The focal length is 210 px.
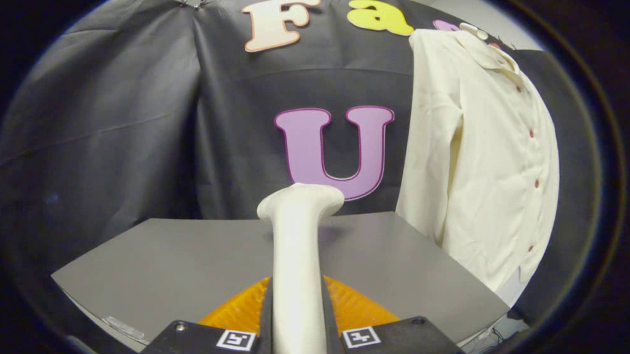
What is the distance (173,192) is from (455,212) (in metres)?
0.552

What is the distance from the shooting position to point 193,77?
433mm

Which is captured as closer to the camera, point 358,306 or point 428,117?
point 358,306

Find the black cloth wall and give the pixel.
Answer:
(113,123)

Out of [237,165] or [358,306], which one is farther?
[237,165]

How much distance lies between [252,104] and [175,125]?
0.748 ft

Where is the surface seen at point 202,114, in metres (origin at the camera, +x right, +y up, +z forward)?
(-0.300, 0.203, 0.483)

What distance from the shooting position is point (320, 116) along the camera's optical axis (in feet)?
1.777

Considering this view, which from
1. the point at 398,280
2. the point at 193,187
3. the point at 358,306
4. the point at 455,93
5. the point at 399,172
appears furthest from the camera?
the point at 399,172

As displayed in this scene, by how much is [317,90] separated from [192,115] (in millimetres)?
343

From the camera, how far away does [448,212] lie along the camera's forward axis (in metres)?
0.215

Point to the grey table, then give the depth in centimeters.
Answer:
(175, 261), 18.9 centimeters

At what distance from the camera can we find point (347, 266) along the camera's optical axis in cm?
19.2

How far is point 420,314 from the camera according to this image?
10.8 cm

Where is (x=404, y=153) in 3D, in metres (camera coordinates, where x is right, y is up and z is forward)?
(0.247, 0.080, 0.534)

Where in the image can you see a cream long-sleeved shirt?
[478, 161]

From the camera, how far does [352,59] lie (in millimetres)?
502

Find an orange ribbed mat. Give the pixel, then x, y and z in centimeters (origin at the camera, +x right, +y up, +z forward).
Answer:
[358, 308], at (2.6, -8.2, 9.0)

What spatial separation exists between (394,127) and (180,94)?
1.873ft

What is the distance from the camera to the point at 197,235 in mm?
274

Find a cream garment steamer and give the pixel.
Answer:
(297, 273)

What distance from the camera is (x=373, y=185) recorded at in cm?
57.8
